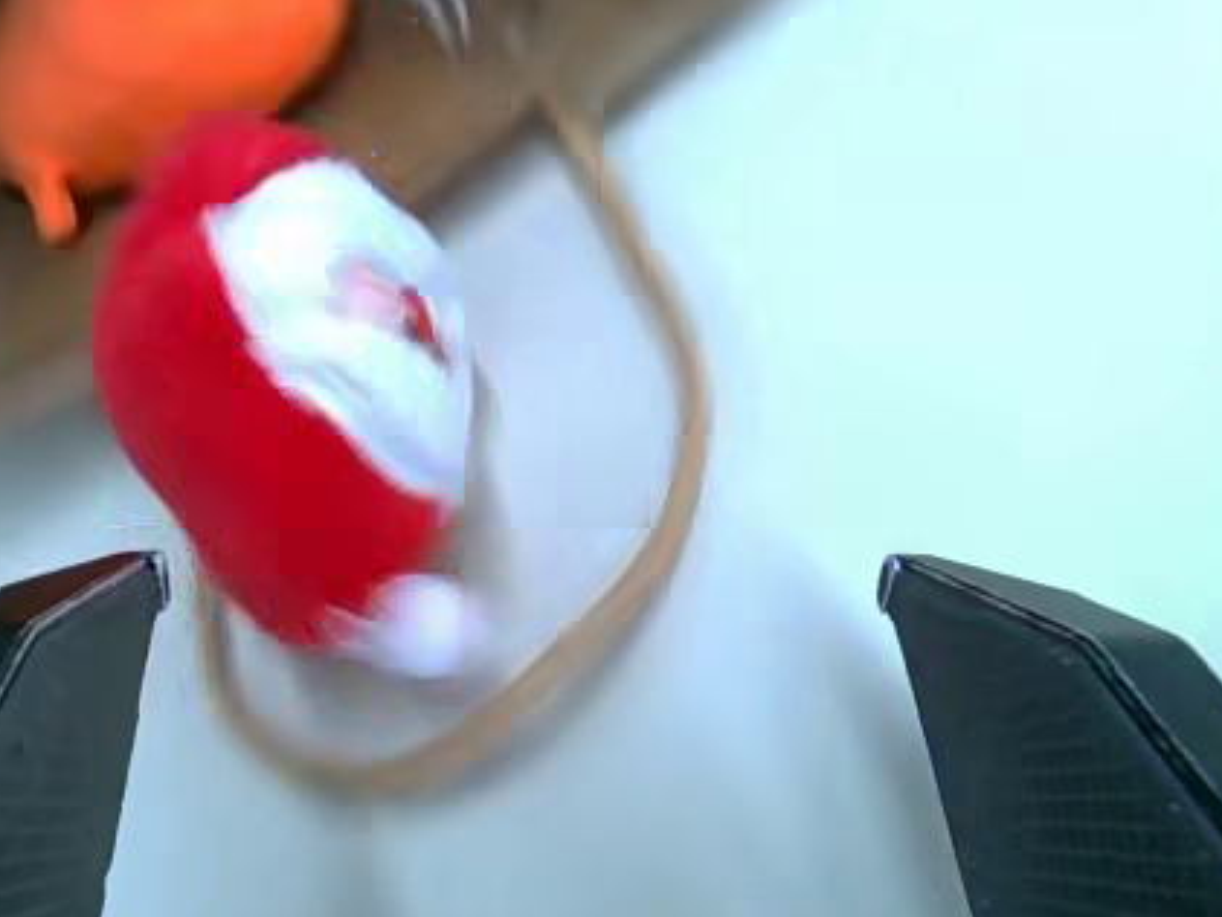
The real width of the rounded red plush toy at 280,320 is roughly 47 millimeters.
